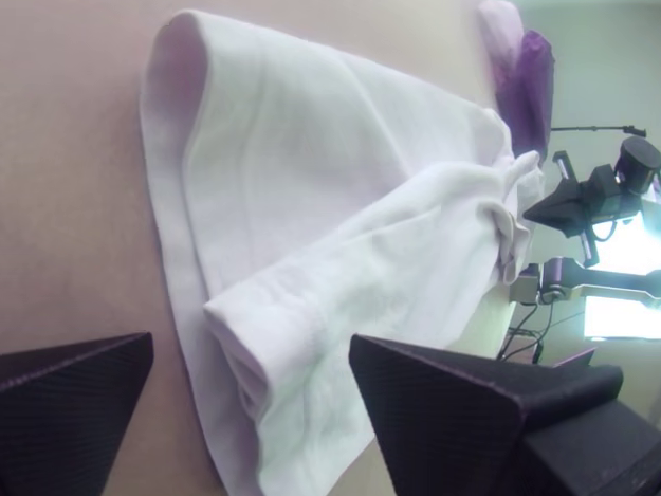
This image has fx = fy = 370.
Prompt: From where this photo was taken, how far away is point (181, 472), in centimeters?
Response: 11.3cm

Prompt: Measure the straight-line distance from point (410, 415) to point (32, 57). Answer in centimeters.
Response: 13.9cm

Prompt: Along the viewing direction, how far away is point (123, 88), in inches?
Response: 3.6in

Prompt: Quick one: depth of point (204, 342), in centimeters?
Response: 12.1cm

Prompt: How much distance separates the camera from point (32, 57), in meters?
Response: 0.067m

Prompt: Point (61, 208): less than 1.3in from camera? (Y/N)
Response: N

